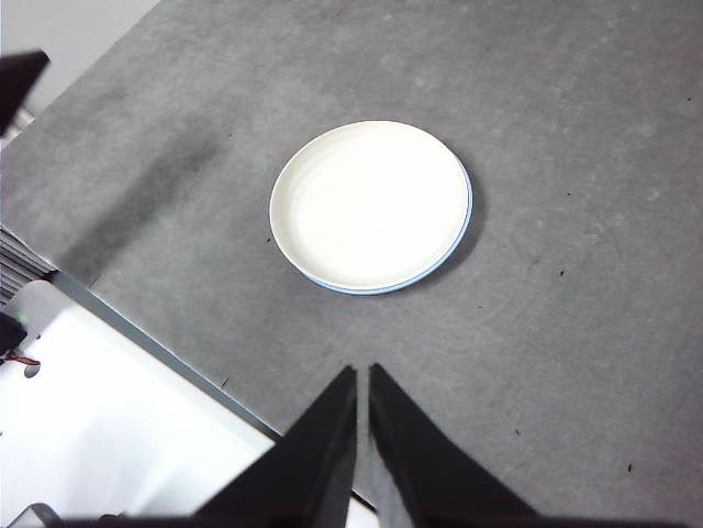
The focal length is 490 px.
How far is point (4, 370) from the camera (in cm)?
53.2
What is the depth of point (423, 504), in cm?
6.8
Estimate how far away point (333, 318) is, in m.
0.477
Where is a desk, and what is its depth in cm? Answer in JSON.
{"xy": [571, 331], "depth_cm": 41.9}
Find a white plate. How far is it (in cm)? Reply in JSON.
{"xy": [372, 202], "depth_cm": 51.9}
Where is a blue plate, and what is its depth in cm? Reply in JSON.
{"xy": [462, 224], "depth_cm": 46.7}
